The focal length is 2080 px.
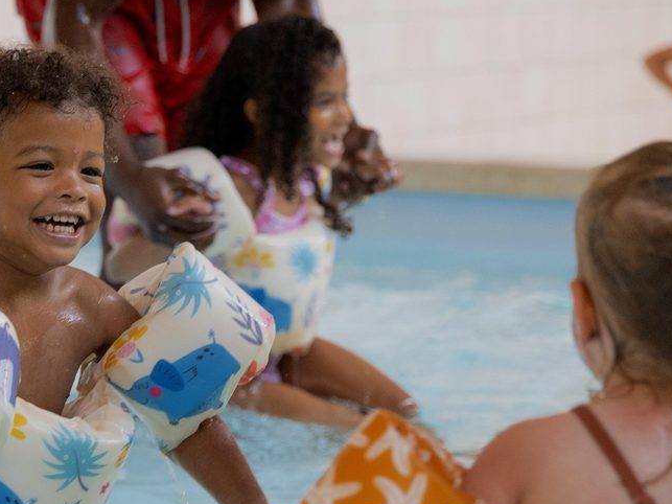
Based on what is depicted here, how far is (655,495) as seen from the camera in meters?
2.00

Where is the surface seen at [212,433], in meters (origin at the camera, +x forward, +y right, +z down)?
(2.97, -0.18, 0.26)

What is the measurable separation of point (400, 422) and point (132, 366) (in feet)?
3.10

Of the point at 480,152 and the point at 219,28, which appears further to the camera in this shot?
the point at 480,152

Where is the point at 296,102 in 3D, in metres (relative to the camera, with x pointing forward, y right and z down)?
(4.65, -0.09, -0.33)

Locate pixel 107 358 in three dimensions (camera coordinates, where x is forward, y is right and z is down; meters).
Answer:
(2.97, -0.33, 0.15)

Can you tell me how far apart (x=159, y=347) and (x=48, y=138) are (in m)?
0.36

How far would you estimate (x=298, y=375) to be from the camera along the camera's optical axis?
4957mm

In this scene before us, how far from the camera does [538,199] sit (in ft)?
23.7

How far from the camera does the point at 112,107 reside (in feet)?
9.46

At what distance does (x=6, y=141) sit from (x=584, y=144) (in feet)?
34.2

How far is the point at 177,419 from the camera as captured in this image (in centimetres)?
293

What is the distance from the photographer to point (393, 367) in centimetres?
569

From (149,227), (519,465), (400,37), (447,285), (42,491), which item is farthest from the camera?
(400,37)

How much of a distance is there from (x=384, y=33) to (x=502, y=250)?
14.4 feet

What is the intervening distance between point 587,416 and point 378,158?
2951mm

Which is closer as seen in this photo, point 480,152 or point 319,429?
point 319,429

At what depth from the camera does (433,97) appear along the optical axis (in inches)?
465

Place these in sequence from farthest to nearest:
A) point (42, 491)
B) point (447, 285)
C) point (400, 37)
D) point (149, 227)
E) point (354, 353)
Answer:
point (400, 37), point (447, 285), point (354, 353), point (149, 227), point (42, 491)

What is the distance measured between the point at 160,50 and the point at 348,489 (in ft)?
10.1

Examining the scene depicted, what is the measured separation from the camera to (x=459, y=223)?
7.32 m

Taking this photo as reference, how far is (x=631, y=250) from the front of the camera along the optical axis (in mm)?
1988

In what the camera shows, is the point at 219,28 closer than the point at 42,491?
No
